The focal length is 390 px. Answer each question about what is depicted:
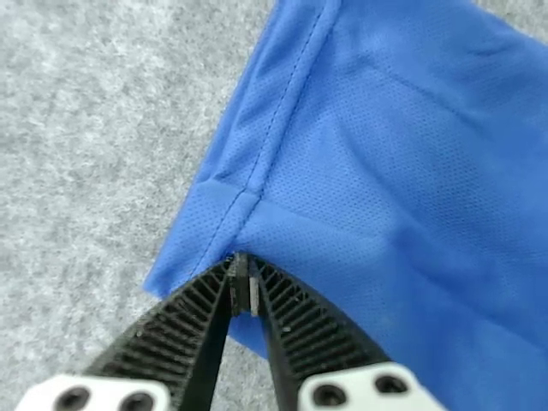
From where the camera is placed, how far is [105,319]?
0.467 feet

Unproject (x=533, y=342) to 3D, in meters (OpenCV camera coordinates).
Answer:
(0.095, 0.050, 0.137)

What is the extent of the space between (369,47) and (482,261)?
0.273 ft

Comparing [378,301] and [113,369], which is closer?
[113,369]

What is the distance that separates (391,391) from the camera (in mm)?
75

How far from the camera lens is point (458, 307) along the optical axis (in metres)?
0.137

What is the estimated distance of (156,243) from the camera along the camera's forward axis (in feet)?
0.463

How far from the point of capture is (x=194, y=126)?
0.139 meters

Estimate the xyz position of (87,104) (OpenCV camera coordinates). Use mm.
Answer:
(-62, -34, 138)

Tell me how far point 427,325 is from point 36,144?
0.151 m

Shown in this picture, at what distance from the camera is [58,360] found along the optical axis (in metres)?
0.143

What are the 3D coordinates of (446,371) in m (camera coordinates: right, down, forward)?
(0.063, 0.059, 0.136)

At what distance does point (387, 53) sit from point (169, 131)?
80mm

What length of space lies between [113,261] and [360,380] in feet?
0.327

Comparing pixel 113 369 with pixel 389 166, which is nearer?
pixel 113 369

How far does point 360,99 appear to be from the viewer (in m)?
0.133

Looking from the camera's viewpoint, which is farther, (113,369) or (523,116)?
(523,116)

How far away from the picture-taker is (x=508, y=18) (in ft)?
0.462

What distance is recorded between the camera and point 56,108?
13.8 centimetres

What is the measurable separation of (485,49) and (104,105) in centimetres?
13.2

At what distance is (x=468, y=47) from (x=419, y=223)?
6.1cm
